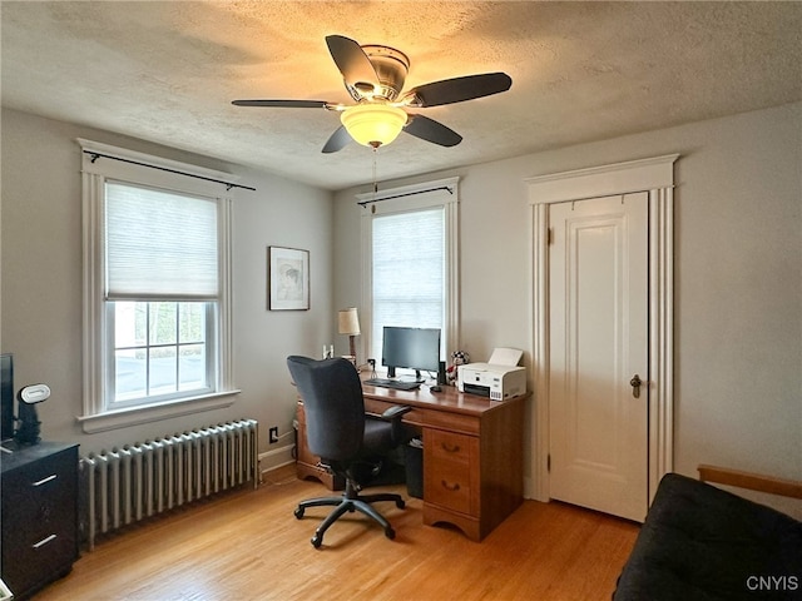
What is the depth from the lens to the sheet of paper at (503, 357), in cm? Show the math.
Opposite edges: (490, 355), (522, 358)
Physical size across the view ≈ 23.0 cm
Apparent size = √((522 − 490)² + (358 − 355)²) = 32 px
Focal length ≈ 450 px
Distance from the camera = focal length × physical size / apparent size = 450 × 23.0 / 32 = 323.4 cm
